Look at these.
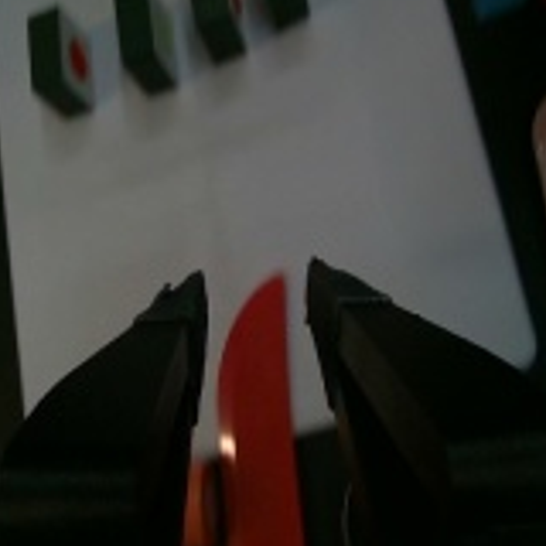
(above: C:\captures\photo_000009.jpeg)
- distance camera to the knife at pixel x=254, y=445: 0.282 m.
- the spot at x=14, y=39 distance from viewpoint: 0.332 m.
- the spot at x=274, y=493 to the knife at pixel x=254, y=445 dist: 0.020 m.
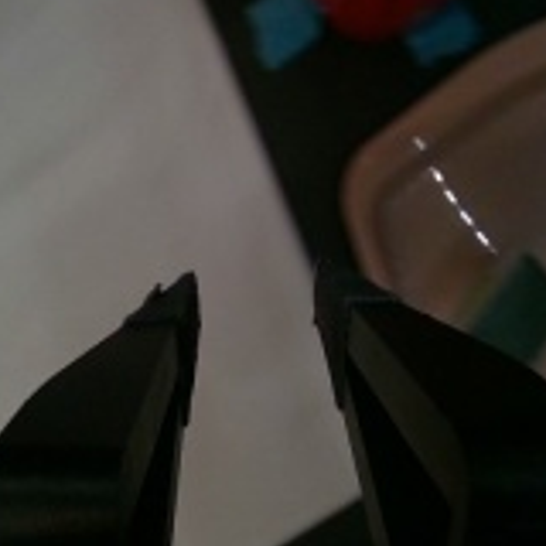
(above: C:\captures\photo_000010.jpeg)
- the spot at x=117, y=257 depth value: 0.245 m.
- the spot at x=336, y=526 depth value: 0.233 m.
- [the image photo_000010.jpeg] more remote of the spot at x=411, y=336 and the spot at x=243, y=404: The spot at x=243, y=404.
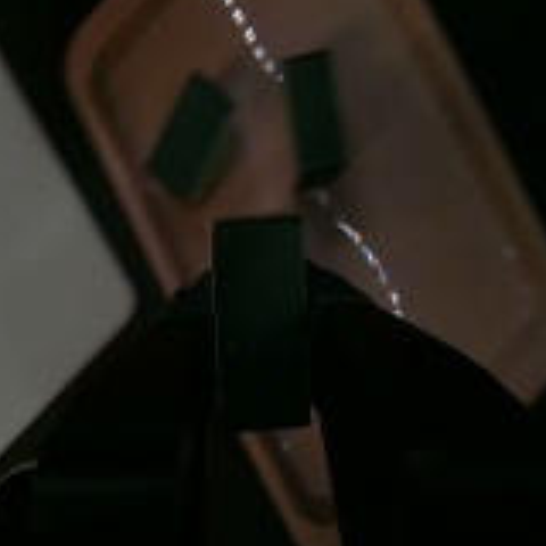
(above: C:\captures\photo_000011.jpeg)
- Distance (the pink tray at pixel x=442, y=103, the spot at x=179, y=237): 0.136 m.
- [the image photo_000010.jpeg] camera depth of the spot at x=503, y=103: 0.225 m.
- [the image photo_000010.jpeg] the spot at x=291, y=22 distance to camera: 0.237 m.
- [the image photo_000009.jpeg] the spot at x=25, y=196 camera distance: 0.318 m.
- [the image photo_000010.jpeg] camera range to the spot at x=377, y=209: 0.231 m.
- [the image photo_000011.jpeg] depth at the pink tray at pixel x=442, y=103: 0.262 m.
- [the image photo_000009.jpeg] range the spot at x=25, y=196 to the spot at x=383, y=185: 0.214 m.
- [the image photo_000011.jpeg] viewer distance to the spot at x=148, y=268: 0.255 m.
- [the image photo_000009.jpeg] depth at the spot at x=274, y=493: 0.278 m.
